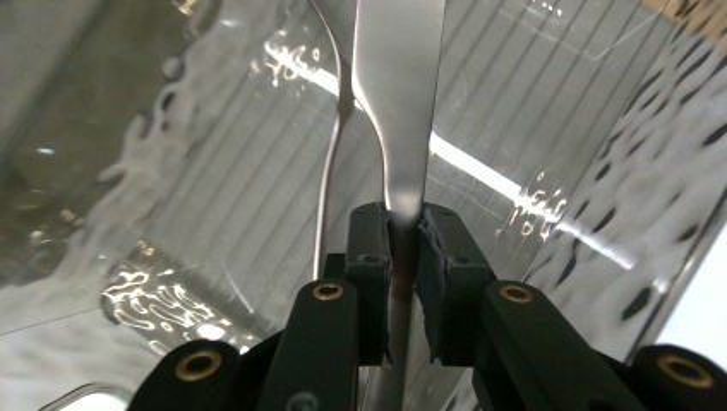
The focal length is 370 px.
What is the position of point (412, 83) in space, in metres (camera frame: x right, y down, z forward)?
(0.011, -0.027, 0.083)

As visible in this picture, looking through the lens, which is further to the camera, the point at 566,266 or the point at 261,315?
the point at 261,315

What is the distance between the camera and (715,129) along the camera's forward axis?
0.10 metres

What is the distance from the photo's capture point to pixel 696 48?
13.5 cm

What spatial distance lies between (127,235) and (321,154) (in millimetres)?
91

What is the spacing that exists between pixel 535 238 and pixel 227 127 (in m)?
0.14

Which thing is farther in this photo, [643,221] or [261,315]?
[261,315]

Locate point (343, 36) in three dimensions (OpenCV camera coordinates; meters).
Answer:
(-0.008, -0.074, 0.163)

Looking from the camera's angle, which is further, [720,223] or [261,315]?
[261,315]

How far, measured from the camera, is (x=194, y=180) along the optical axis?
162 mm

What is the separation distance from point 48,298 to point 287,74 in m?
0.14

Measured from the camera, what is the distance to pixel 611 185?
0.440 ft

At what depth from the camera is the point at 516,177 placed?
0.16 metres

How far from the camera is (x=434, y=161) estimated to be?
160 mm

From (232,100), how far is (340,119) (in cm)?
4.8

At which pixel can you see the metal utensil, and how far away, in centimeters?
[395,103], 8.4 centimeters

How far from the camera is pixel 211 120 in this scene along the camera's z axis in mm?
162

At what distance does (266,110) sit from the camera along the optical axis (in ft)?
0.53
